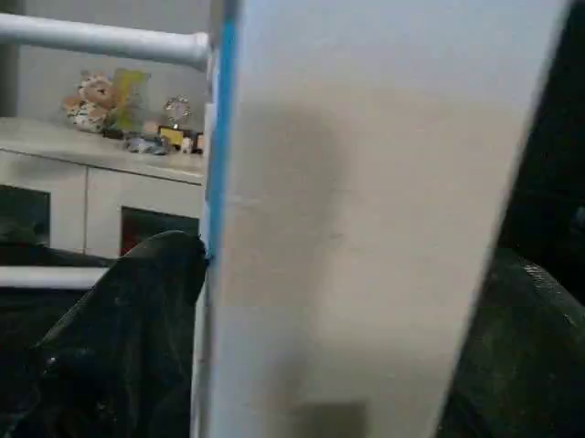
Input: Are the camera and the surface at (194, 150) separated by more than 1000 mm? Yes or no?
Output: No
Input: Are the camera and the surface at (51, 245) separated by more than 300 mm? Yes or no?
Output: Yes
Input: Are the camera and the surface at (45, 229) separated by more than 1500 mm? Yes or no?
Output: No
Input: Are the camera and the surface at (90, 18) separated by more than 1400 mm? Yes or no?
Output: No
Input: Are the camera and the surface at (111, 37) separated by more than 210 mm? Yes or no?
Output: Yes
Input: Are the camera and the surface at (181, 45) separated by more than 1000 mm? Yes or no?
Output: No
